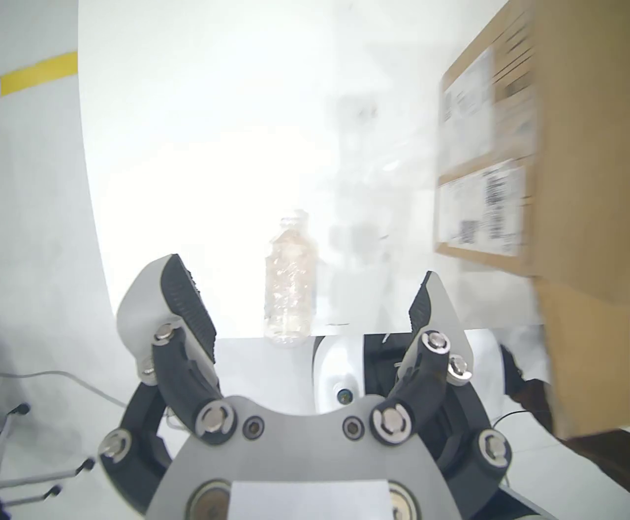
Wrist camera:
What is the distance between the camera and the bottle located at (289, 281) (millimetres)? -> 302 millimetres
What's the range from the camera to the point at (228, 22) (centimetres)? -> 29.0 centimetres
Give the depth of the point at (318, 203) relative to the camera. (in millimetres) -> 331 millimetres
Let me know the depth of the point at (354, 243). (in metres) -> 0.340 metres
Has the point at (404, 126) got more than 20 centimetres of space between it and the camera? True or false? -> true
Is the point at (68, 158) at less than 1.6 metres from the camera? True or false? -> true
